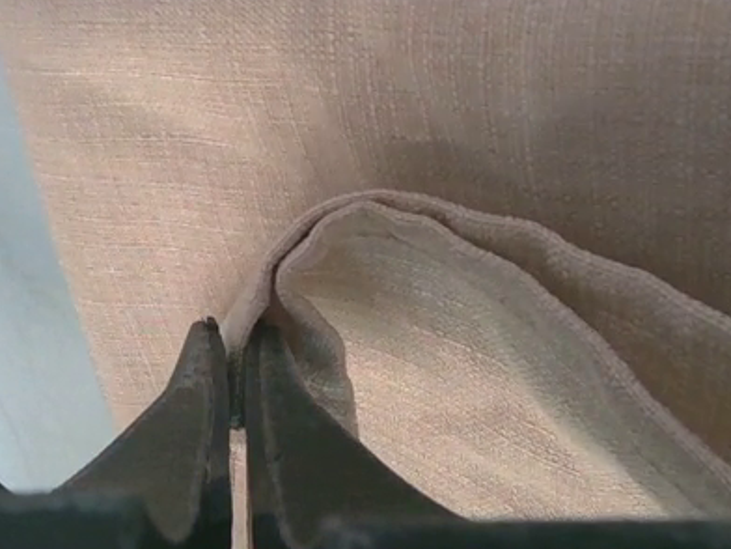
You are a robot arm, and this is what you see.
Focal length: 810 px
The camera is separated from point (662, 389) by 5.0 in.
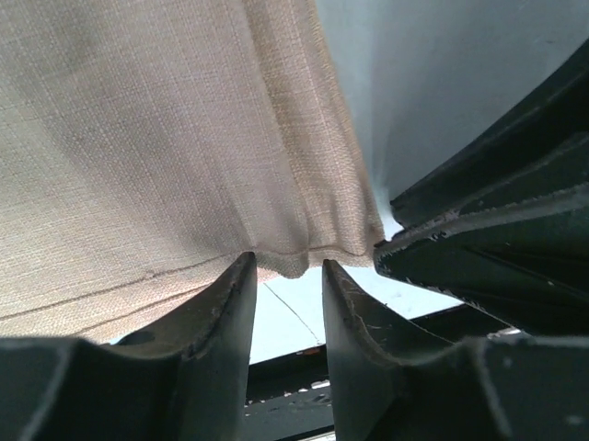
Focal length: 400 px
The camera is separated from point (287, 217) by 5.7 in.
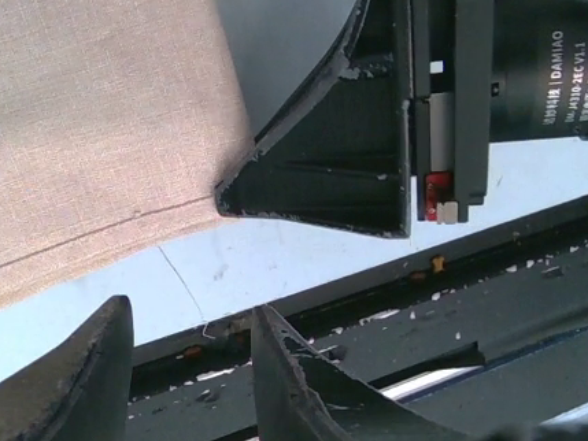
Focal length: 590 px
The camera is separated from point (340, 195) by 9.1 in.
